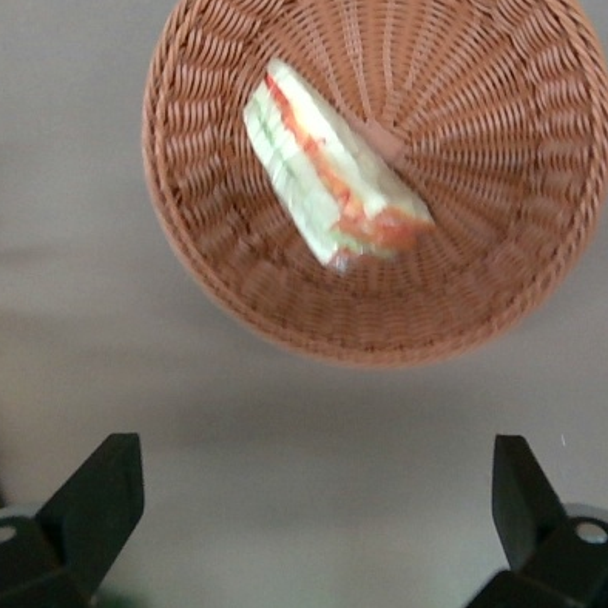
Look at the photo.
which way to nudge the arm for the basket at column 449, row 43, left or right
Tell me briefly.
Right, that's it.
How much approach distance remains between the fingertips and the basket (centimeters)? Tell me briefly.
Around 25.4 cm forward.
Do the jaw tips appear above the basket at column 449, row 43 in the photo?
No.
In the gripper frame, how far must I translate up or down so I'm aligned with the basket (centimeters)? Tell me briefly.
14.8 cm up in the wrist view.
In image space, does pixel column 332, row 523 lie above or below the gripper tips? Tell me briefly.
In the frame, pixel column 332, row 523 is below the gripper tips.
